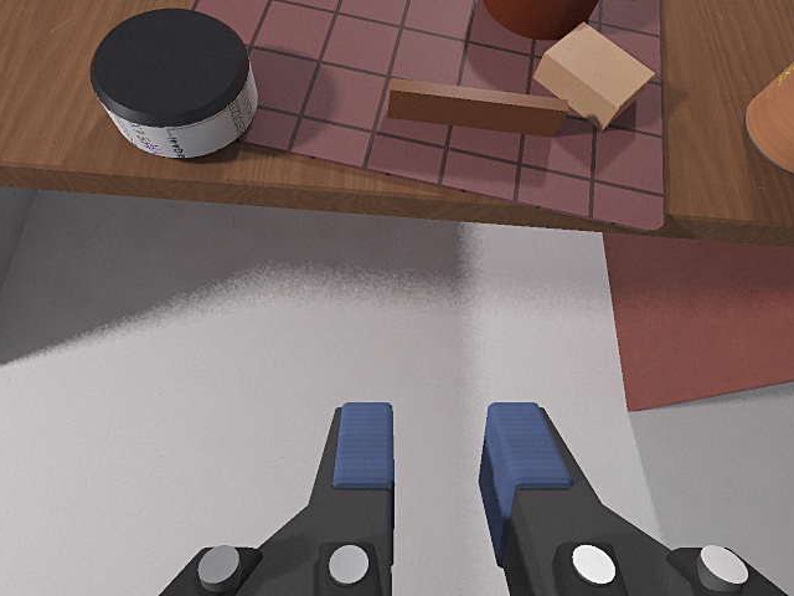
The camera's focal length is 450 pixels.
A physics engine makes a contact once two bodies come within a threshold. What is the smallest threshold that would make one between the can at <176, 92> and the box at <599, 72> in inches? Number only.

7.2

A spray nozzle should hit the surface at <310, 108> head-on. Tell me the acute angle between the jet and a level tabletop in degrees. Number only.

90

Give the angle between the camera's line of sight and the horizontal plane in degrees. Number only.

69

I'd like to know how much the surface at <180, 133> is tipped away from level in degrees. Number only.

90

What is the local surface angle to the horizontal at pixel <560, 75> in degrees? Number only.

90

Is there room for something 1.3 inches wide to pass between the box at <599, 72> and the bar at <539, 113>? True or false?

false

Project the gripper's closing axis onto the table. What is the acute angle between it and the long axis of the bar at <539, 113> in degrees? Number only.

5

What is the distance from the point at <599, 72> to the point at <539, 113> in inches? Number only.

2.1

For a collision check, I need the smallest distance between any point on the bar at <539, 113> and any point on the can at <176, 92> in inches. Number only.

3.2

